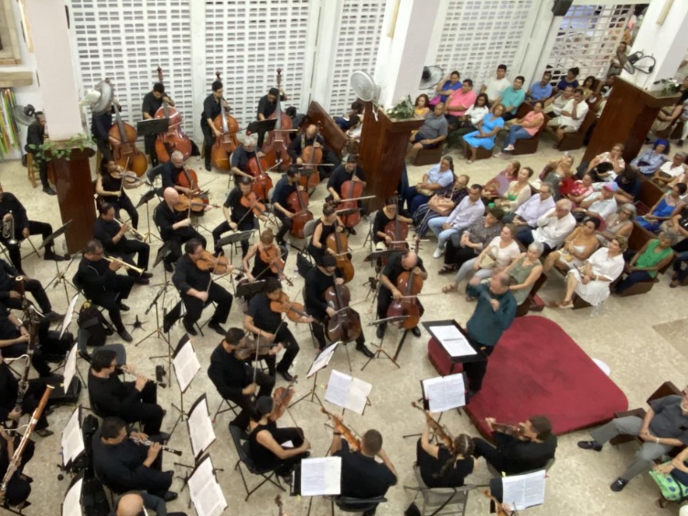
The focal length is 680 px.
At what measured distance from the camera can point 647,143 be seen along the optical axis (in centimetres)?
1322

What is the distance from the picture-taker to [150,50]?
37.0 feet

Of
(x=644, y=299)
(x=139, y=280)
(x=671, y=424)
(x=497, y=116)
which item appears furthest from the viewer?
(x=497, y=116)

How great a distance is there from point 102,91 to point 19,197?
2247mm

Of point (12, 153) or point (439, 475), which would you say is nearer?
point (439, 475)

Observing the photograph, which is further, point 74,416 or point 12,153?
point 12,153

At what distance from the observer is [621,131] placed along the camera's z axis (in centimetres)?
1277

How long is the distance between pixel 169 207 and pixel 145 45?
4.50 meters

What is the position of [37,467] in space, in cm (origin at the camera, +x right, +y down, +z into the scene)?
(-303, 206, 645)

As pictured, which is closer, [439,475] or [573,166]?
[439,475]

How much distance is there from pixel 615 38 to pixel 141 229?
10.8 metres

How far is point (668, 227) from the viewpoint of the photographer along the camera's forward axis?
31.7ft

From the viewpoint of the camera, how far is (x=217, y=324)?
8014 mm

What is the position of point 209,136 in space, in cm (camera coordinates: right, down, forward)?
(-238, -212, 1149)

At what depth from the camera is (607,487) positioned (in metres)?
7.28

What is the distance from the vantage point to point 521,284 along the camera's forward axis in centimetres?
763

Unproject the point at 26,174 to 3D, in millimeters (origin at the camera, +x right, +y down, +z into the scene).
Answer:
(-5406, -1431, 10923)

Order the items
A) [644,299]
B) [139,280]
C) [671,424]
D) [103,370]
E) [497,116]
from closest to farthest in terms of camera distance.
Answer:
1. [103,370]
2. [671,424]
3. [139,280]
4. [644,299]
5. [497,116]

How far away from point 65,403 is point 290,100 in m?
7.91

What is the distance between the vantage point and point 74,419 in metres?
5.53

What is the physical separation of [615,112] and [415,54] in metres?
4.43

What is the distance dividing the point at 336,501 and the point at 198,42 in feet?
27.9

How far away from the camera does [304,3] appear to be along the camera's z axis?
11906 millimetres
